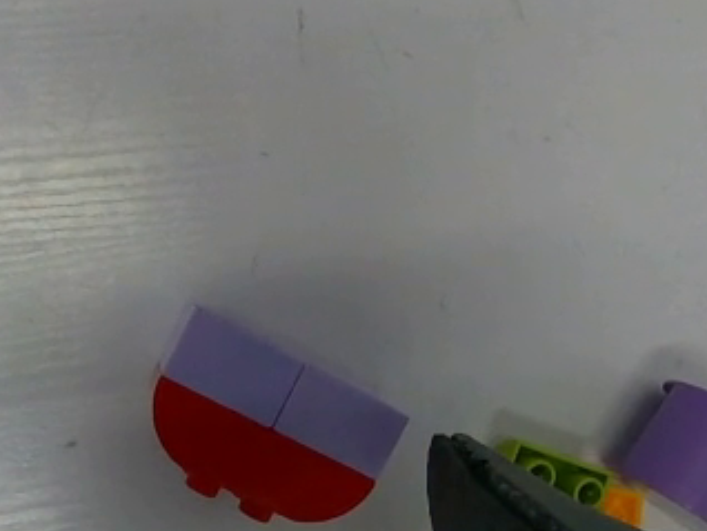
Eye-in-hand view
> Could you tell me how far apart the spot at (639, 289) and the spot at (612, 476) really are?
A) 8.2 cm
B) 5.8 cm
B
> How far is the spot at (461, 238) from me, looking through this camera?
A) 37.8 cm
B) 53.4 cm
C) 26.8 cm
C
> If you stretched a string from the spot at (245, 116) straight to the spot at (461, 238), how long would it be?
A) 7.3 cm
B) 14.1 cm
A
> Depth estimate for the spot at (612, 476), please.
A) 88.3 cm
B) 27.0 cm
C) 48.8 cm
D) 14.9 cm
B
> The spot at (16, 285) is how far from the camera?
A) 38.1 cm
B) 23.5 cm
B
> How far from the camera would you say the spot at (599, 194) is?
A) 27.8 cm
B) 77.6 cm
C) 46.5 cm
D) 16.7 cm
A
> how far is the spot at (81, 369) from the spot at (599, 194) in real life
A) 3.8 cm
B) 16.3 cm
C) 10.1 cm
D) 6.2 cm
B
